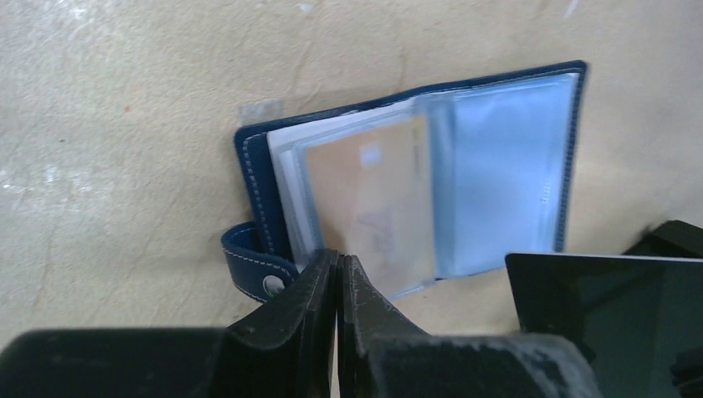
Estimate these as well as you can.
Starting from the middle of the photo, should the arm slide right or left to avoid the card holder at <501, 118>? Left.
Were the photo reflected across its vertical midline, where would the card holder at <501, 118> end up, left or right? Left.
